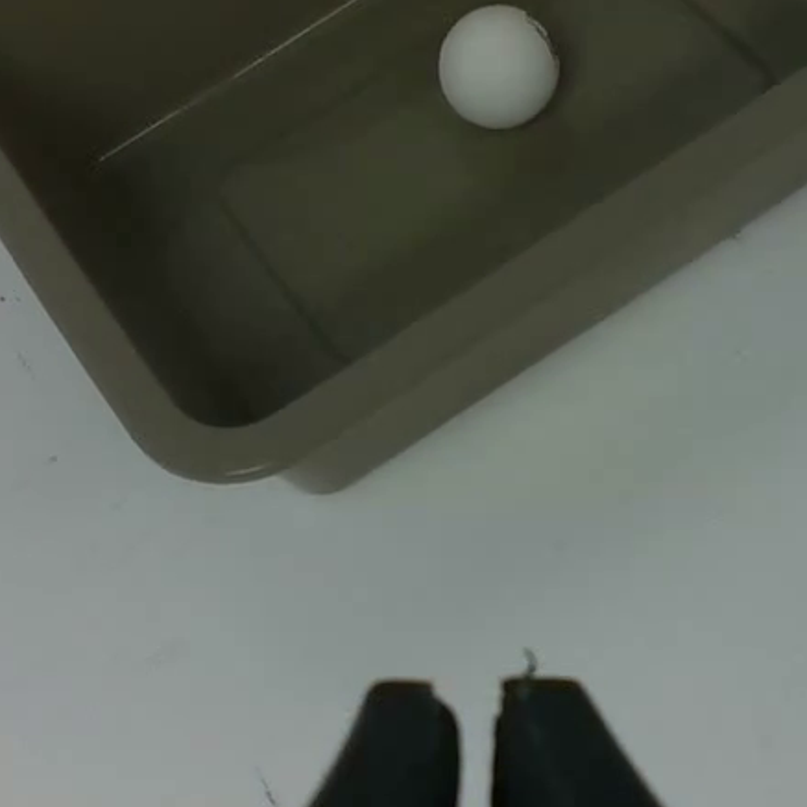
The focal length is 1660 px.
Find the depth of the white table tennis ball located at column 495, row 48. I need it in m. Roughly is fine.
0.53 meters
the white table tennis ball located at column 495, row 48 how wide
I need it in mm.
38 millimeters
